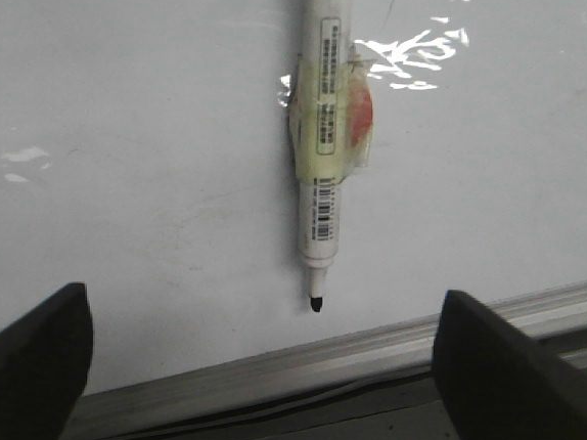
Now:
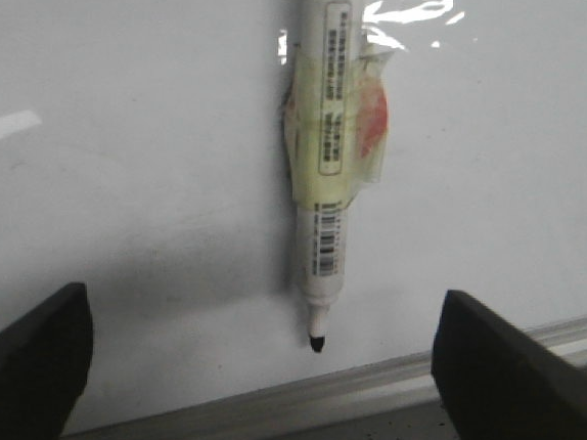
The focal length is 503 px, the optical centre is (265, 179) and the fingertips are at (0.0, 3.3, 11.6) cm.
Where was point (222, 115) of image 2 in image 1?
[239, 113]
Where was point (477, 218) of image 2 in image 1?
[451, 201]
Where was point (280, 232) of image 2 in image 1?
[287, 211]
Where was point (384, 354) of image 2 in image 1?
[374, 322]
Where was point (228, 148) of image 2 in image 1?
[244, 140]
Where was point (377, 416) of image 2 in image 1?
[369, 378]
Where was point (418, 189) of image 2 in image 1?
[401, 176]
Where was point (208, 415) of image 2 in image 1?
[221, 375]
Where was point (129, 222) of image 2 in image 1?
[161, 200]
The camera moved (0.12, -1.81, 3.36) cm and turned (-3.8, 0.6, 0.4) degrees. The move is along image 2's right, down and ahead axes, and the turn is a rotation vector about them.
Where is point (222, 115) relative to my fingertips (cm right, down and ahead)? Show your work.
In image 1: (239, 113)
Lens distortion: small
With the camera's turn undone = (239, 113) rotated by (3.8, -0.6, -0.4) degrees = (233, 79)
Parallax in y = 79 - 115 = -36 px
Pixels from centre = 79 - 179 = -100 px
Depth = (focal length * move down - pixels from centre * move ahead) / parallax = (503 * (-1.81) - (-100) * 3.36) / (-36) = (-910.43 - (-336)) / (-36) = -574.43 / (-36) = 16.0 cm
Right of the camera = (x - centre x) * depth / focal length = (222 - 265) * 16.0 / 503 = -1.4 cm
Down from the camera = (y - centre y) * depth / focal length = (115 - 179) * 16.0 / 503 = -2.0 cm
From the fingertips = (right, down, depth) - fingertips = (-1.4, -2.0, 16.0) - (0.0, 3.3, 11.6) = (-1.4, -5.3, 4.4) cm
Between the fingers? no
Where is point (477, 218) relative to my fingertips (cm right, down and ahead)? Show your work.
In image 1: (451, 201)
Lens distortion: small
With the camera's turn undone = (451, 201) rotated by (3.8, -0.6, -0.4) degrees = (445, 166)
Parallax in y = 166 - 218 = -52 px
Pixels from centre = 166 - 179 = -13 px
Depth = (focal length * move down - pixels from centre * move ahead) / parallax = (503 * (-1.81) - (-13) * 3.36) / (-52) = (-910.43 - (-43.68)) / (-52) = -866.75 / (-52) = 16.7 cm
Right of the camera = (x - centre x) * depth / focal length = (477 - 265) * 16.7 / 503 = 7.0 cm
Down from the camera = (y - centre y) * depth / focal length = (218 - 179) * 16.7 / 503 = 1.3 cm
From the fingertips = (right, down, depth) - fingertips = (7.0, 1.3, 16.7) - (0.0, 3.3, 11.6) = (7.0, -2.0, 5.1) cm
Between the fingers? no
